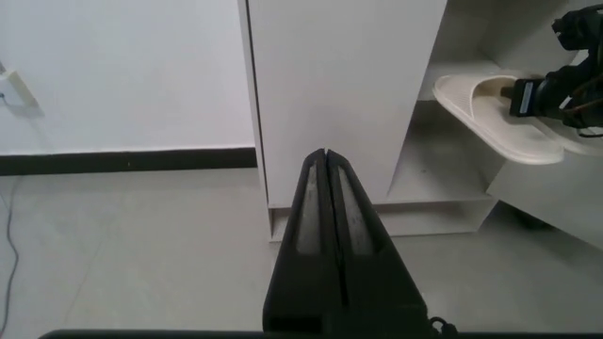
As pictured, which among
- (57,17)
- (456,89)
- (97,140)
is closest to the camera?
(456,89)

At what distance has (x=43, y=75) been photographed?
56.3 cm

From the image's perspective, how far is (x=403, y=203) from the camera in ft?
2.131

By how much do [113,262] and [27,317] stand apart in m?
0.147

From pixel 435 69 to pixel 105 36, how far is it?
0.558m

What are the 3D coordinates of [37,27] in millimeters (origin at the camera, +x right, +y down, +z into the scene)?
(-434, -245, 509)

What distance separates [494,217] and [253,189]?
20.91 inches

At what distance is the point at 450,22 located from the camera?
52.7 cm

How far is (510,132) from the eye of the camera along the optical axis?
12.45 inches

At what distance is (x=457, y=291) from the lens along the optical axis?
556mm

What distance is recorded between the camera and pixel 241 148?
69.7cm

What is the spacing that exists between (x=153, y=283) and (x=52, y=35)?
464 mm

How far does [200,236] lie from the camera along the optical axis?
24.36 inches

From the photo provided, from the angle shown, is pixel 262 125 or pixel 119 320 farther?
pixel 119 320

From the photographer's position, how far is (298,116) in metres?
0.398

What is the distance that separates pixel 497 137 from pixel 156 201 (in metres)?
0.631

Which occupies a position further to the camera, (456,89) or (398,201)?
(398,201)

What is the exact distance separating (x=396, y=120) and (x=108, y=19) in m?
0.492

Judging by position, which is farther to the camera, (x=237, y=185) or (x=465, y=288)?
(x=237, y=185)

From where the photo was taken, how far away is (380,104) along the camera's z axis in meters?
0.394

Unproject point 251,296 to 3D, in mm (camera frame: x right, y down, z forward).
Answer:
(-83, 217, 547)

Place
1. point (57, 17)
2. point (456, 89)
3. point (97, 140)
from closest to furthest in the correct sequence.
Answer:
point (456, 89)
point (57, 17)
point (97, 140)

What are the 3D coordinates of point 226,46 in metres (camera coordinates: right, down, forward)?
(-0.127, -0.228, 0.546)
